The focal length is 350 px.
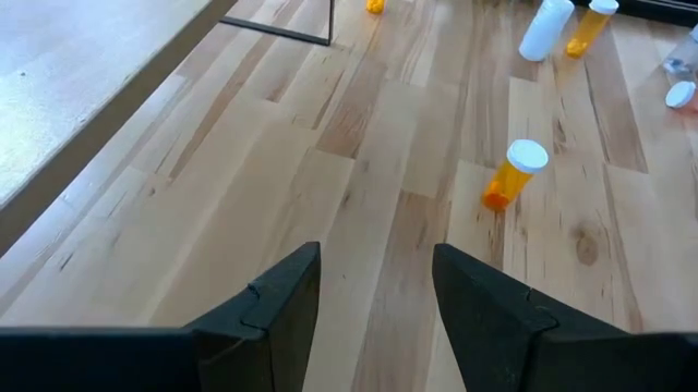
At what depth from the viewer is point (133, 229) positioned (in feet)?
0.854

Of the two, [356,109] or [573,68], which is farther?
[573,68]

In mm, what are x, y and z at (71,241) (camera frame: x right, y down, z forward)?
(-202, 30, 252)

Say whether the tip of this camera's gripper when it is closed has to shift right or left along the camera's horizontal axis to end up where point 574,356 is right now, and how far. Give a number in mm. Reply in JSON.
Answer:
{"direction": "right", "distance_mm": 23}

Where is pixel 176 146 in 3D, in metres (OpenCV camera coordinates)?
(-0.152, -0.046, 0.306)

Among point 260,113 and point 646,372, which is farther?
point 260,113

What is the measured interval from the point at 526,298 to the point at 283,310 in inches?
1.89

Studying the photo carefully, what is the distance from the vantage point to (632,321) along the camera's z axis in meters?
0.246

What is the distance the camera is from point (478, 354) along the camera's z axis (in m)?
0.079

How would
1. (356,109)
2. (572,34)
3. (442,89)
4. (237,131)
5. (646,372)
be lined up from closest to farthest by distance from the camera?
(646,372) → (237,131) → (356,109) → (442,89) → (572,34)

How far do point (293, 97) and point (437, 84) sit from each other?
15.3 cm

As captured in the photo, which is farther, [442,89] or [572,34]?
[572,34]

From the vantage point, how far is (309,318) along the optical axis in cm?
8.6

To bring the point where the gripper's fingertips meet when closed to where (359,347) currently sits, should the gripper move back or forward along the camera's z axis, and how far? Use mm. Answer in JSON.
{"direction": "forward", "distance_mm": 117}

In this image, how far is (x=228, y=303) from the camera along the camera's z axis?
67 millimetres

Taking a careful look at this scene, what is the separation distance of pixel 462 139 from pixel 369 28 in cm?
19.6

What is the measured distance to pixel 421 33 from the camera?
42.7 cm

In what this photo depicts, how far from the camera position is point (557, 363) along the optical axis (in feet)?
0.180

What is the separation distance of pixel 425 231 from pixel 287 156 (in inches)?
5.26

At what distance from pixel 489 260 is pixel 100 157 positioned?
12.82 inches

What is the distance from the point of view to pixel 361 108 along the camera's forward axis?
0.348 metres

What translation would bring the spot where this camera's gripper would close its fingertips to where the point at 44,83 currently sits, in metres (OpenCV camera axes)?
(-0.124, -0.062, 0.020)

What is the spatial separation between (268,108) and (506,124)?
0.767 feet

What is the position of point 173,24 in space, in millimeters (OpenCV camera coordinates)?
(-79, -78, 156)

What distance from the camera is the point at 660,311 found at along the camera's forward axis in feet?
0.826

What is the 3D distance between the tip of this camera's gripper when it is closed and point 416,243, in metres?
0.166

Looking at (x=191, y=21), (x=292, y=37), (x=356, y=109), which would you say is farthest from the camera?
(x=292, y=37)
